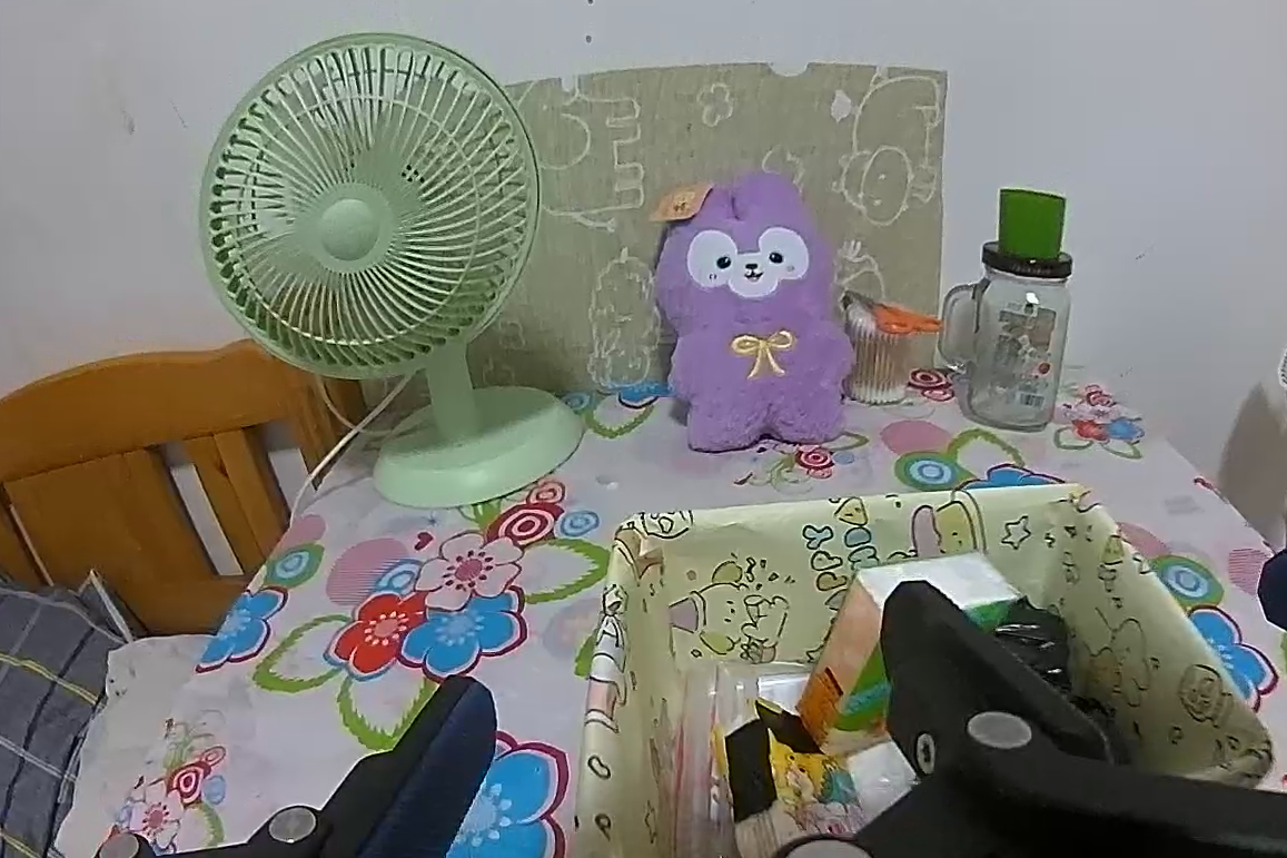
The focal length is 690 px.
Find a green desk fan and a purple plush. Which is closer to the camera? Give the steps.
Green desk fan: pixel (369, 200), depth ≈ 30.7 cm
Purple plush: pixel (764, 356), depth ≈ 48.1 cm
Depths: 30.7 < 48.1
Answer: green desk fan
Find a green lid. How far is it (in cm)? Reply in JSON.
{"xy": [1030, 220], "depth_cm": 44.0}
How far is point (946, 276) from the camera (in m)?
0.595
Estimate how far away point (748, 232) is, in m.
0.497
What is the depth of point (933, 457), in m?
0.487
